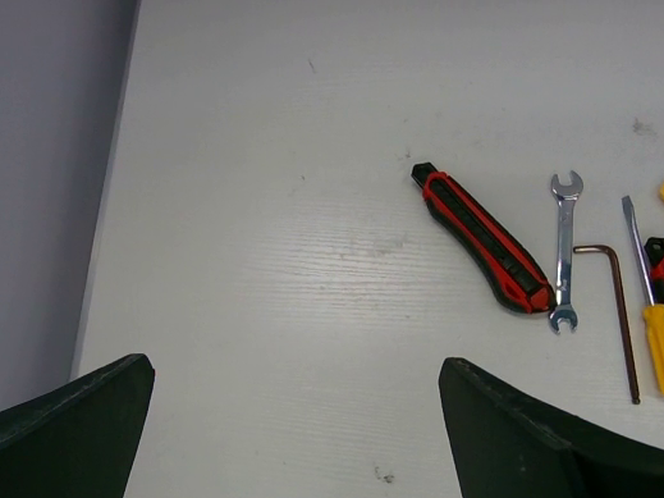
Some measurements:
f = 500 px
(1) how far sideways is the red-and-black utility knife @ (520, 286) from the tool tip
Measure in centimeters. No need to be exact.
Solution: Right: 16 cm.
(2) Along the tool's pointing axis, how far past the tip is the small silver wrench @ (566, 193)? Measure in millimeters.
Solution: Around 253 mm.
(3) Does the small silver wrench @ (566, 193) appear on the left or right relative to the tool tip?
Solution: Right.
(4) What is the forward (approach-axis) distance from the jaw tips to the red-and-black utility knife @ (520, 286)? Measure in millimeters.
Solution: Around 177 mm.
